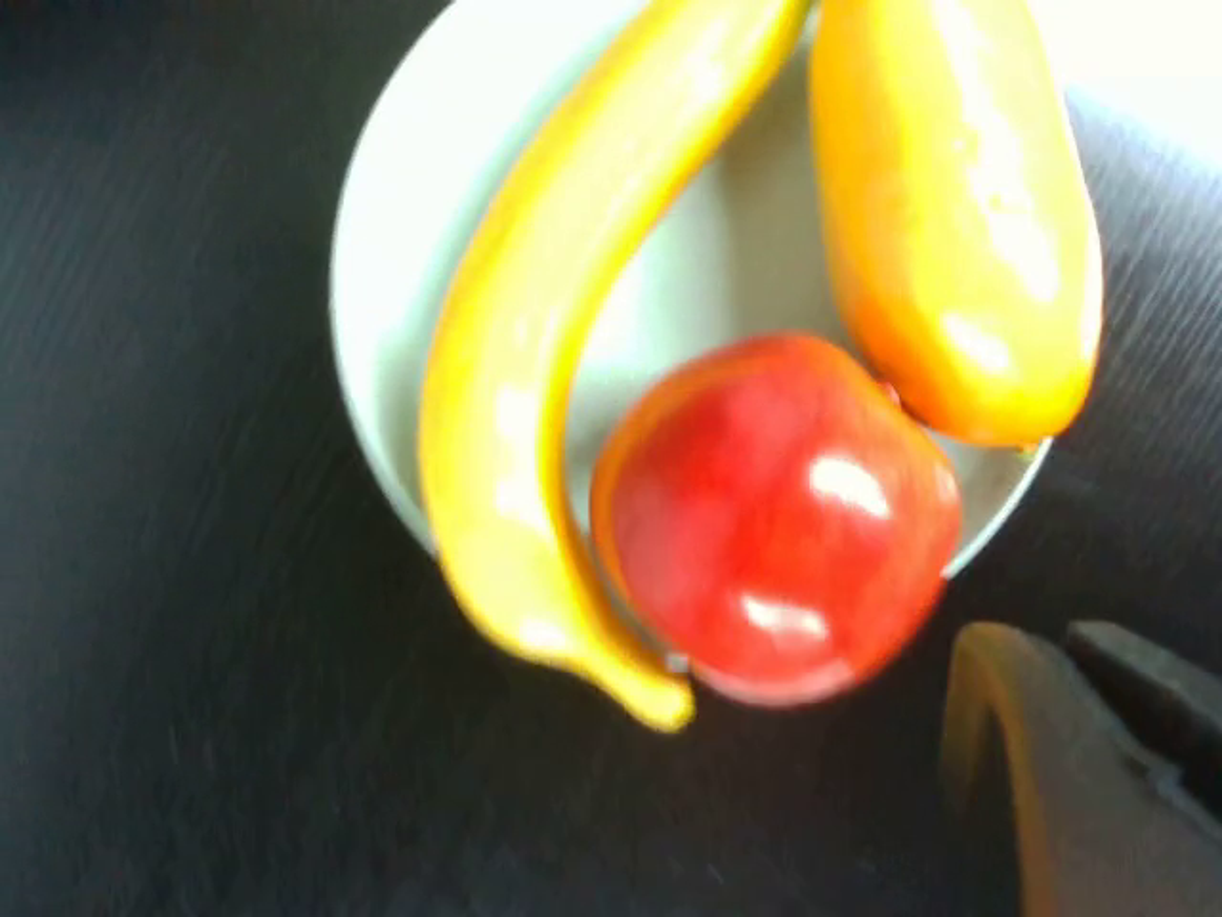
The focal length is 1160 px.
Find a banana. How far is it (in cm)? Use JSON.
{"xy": [526, 383], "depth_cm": 27.4}
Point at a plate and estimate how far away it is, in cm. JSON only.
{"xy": [384, 213], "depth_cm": 28.9}
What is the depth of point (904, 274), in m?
0.241
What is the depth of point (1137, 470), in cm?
29.4
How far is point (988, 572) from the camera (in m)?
0.299
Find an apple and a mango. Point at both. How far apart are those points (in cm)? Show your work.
Apple: pixel (774, 518), depth ≈ 23.4 cm
Mango: pixel (955, 213), depth ≈ 23.6 cm
Difference in the image plane ≈ 7.2 cm
Depth difference = 23.6 − 23.4 = 0.2 cm
Straight-line distance = √(difference in the image plane² + depth difference²) = √(7.2² + 0.2²) = 7.2 cm
